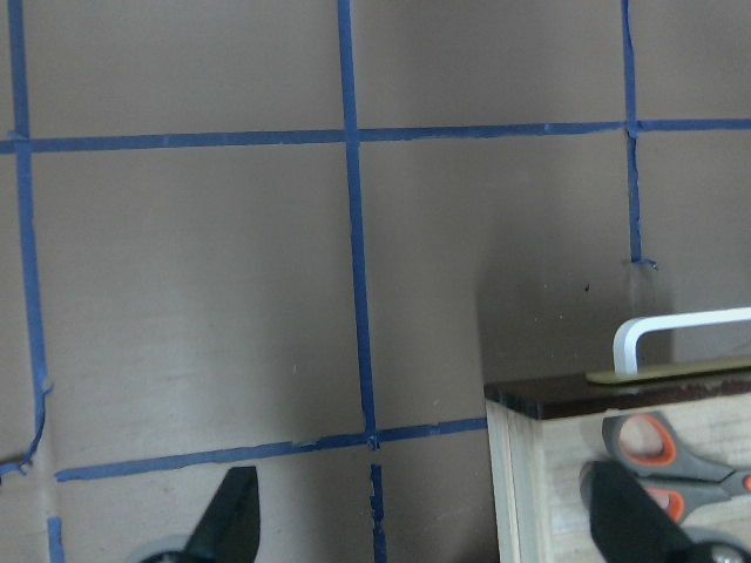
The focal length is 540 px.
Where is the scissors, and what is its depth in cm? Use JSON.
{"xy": [678, 477], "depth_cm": 35.4}
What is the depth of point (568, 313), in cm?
46.5
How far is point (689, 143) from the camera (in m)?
0.48
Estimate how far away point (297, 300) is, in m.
0.43
